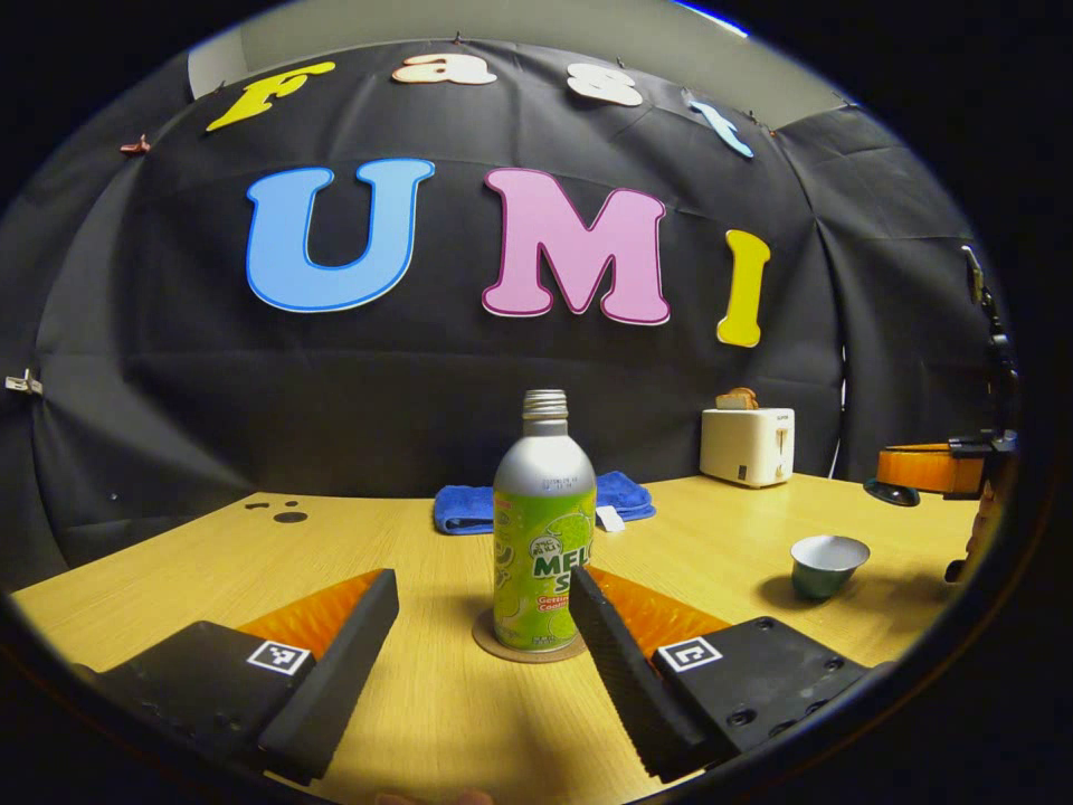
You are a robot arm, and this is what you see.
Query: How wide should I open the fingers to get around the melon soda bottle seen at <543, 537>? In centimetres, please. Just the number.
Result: 4.9
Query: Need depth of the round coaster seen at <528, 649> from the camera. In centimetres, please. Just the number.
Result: 16.5
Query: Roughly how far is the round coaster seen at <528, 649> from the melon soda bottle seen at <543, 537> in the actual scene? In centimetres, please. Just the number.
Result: 8.9
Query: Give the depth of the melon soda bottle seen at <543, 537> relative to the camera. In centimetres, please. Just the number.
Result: 15.9
